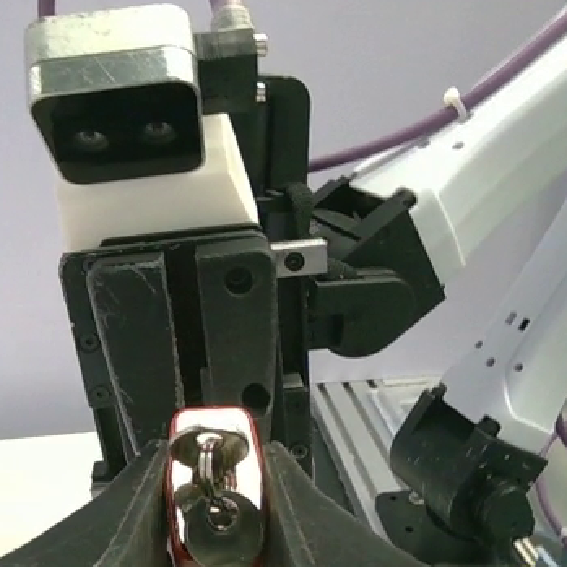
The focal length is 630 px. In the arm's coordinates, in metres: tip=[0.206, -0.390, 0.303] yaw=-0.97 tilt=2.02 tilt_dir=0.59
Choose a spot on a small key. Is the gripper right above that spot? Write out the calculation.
Small key: pixel (221, 523)
Where the gripper would land: below the picture
Offset right in the picture ≈ 0.003 m
Offset up in the picture ≈ -0.038 m (measured in the arm's xy plane; from this camera angle, the point appears above the landing spot)
Picture right, in the arm's axes = (cos(yaw), sin(yaw)) = (cos(-0.97), sin(-0.97)) = (0.565, -0.825)
Picture up, in the arm's axes = (-sin(yaw), cos(yaw)) = (0.825, 0.565)
Move = offset right × picture right + offset up × picture up = 0.003 × (0.565, -0.825) + (-0.038) × (0.825, 0.565) = (-0.030, -0.024) m
New position = tip + move = (0.206, -0.390) + (-0.030, -0.024) = (0.176, -0.414) m
Length of the move = √((-0.030)² + (-0.024)²) = 0.038 m
Lined up (within 0.02 m)? 0.038 ≥ 0.02, so no
